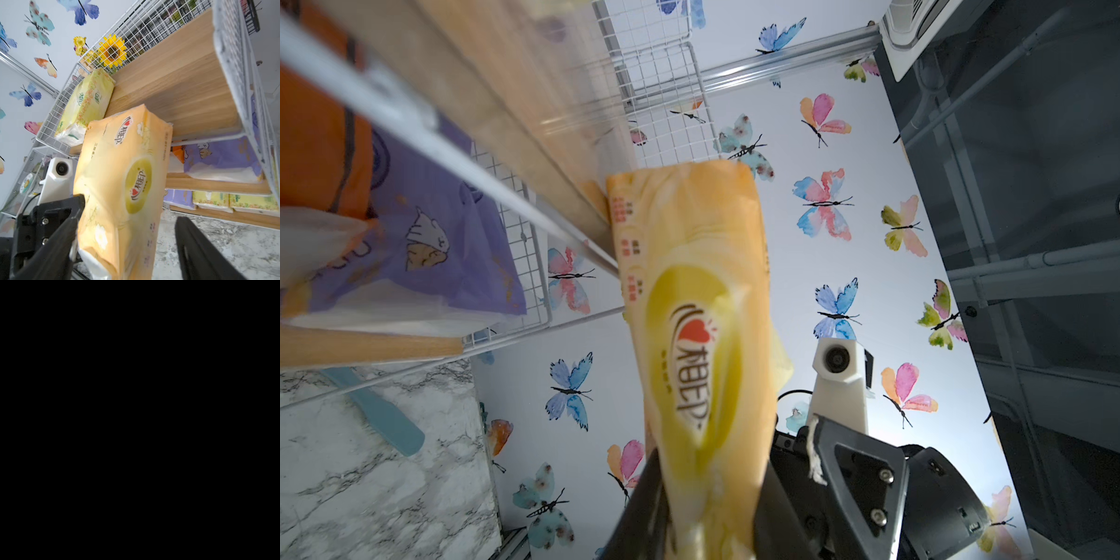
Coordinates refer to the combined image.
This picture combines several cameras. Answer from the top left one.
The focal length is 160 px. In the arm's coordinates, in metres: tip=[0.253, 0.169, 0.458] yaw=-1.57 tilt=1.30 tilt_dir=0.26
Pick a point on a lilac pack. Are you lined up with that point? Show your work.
Lilac pack: at (178, 196)
Where the gripper would land, going straight down: (159, 240)
Offset right in the image ~ -0.120 m (as if seen from straight overhead; perspective puts the point's pixel right of the landing spot)
Offset up in the image ~ 0.173 m
Image right, in the arm's axes = (cos(yaw), sin(yaw)) = (cos(-1.57), sin(-1.57)) = (0.001, -1.000)
Image up, in the arm's axes = (-sin(yaw), cos(yaw)) = (1.000, 0.001)
Move = offset right * image right + offset up * image up = -0.120 * (0.001, -1.000) + 0.173 * (1.000, 0.001) = (0.173, 0.120) m
Goal = tip + move = (0.253, 0.169) + (0.173, 0.120) = (0.426, 0.289) m
Distance to move = sqrt(0.173**2 + 0.120**2) = 0.211 m
Lined up (within 0.02 m)? 0.211 >= 0.02, so no
